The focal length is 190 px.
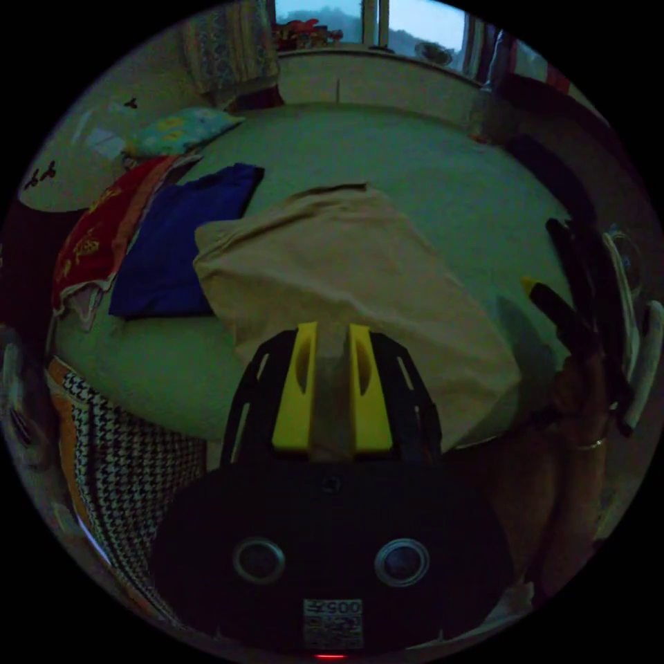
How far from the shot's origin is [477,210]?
1.037 ft

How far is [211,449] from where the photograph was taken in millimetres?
688

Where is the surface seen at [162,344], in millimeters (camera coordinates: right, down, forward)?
(-298, 9, 255)

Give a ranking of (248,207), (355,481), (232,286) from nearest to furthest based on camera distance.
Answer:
(355,481), (232,286), (248,207)

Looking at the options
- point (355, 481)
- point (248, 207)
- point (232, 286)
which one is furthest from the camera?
point (248, 207)

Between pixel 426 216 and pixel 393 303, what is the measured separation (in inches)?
8.54

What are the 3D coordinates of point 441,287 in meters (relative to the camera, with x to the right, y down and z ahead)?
(0.154, -0.075, 0.253)

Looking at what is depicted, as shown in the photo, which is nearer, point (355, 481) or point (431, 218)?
point (355, 481)

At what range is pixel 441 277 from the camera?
258 mm

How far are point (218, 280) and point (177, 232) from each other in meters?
0.207

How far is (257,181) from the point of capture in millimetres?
308

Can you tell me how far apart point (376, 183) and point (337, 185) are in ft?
0.333

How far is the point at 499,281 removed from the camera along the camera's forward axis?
26.4cm

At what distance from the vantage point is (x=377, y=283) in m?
0.250

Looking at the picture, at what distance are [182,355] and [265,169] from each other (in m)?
0.460

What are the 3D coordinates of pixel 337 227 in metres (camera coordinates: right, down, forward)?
(0.003, -0.166, 0.265)

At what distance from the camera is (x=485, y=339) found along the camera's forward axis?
0.232 metres

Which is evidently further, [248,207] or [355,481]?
[248,207]

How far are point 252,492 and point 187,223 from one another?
0.442m

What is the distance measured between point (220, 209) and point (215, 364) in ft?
0.929

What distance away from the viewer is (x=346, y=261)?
0.253 m

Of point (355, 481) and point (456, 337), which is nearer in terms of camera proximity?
point (355, 481)

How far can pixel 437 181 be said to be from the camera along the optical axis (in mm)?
337
